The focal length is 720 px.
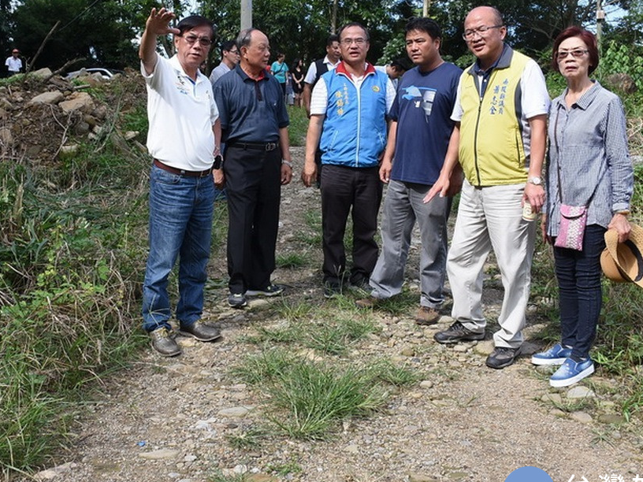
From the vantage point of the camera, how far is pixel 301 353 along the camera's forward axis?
4.02m

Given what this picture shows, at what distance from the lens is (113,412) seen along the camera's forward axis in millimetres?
3339

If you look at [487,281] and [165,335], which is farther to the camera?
[487,281]

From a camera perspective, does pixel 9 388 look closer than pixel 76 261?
Yes

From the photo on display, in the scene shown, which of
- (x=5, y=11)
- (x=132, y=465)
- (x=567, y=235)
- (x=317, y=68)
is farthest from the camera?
(x=5, y=11)

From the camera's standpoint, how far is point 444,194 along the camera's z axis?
4296 millimetres

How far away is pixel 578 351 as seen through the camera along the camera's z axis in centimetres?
371

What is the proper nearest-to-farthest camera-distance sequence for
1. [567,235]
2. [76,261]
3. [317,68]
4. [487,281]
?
[567,235] → [76,261] → [487,281] → [317,68]

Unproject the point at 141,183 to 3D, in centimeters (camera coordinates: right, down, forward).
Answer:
(-164, -52, 640)

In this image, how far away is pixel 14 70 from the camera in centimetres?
1700

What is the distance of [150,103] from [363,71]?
154 cm

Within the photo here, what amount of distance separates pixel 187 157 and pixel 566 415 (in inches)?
89.5

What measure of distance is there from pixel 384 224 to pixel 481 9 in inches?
57.5

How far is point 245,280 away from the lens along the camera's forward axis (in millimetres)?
4831

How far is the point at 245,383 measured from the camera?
367cm

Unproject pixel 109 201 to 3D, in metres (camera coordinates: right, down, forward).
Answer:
(-1.78, -0.33, 5.91)

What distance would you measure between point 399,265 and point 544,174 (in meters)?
1.06

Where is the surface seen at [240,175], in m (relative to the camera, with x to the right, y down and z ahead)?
(-0.53, -0.43, 4.62)

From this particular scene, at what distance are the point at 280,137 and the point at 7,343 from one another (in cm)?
221

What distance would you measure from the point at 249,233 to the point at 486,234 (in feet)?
5.14

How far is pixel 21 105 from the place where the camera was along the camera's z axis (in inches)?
328

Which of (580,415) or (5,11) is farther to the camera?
(5,11)

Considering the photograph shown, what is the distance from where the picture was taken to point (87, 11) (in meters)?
24.6
